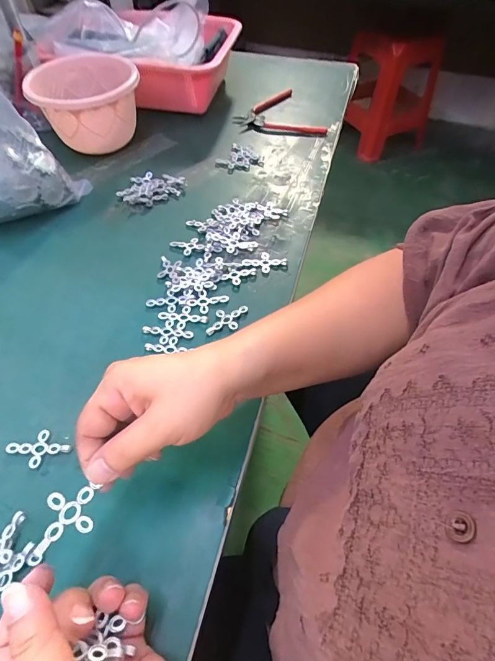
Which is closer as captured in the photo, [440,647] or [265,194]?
[440,647]

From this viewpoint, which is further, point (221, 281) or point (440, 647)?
point (221, 281)

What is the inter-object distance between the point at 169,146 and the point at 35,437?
440 millimetres

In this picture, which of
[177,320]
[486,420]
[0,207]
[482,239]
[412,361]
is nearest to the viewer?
[486,420]

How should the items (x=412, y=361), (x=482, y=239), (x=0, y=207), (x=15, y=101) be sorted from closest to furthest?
(x=412, y=361) → (x=482, y=239) → (x=0, y=207) → (x=15, y=101)

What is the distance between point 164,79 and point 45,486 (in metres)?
0.549

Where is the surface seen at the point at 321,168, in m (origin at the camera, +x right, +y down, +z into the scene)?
(0.103, -0.227, 0.527)

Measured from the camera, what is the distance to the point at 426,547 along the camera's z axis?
0.167 meters

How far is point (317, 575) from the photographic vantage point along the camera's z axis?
21.2cm

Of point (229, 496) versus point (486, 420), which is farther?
point (229, 496)

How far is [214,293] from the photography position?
393mm

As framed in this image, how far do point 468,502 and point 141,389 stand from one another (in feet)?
0.571

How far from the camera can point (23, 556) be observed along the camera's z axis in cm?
25.3

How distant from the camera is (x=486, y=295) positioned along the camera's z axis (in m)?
0.204

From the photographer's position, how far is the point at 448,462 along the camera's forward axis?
17.5 centimetres

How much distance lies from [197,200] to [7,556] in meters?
0.408

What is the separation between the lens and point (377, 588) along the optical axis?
0.558 feet

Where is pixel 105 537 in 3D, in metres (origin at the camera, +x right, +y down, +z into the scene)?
(-0.101, 0.147, 0.267)

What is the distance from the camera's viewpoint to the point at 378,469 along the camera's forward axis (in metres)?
0.202

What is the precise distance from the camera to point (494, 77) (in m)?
1.726

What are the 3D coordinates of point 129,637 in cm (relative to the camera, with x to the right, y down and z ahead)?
(-6.7, 17.5, 21.5)

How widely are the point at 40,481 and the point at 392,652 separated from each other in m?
0.256

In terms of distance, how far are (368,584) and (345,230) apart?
5.071ft
